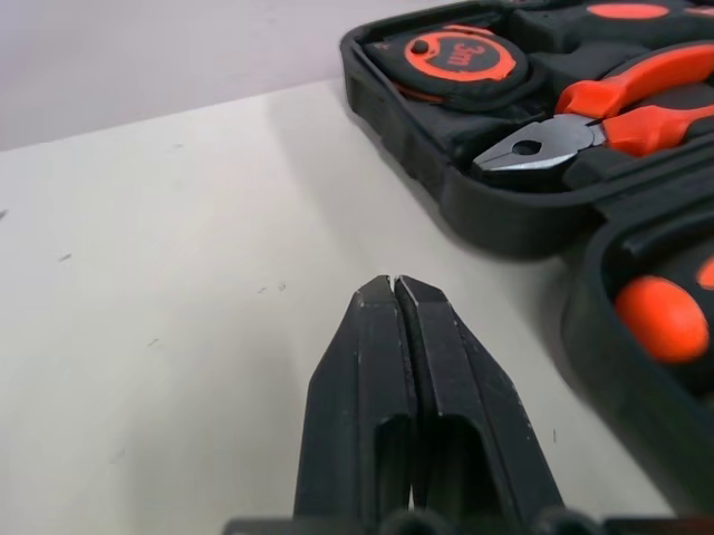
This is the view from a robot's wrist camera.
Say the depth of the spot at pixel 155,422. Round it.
11 centimetres
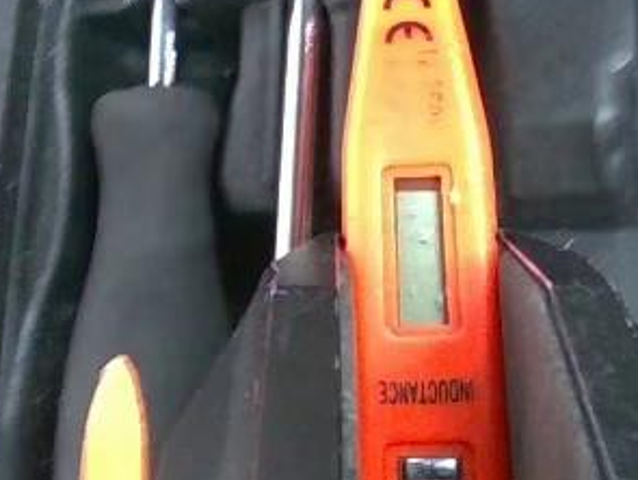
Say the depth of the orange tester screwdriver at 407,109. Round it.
10 centimetres
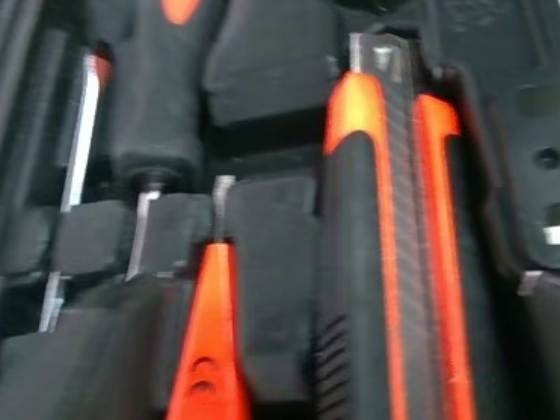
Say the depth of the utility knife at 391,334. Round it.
10 centimetres
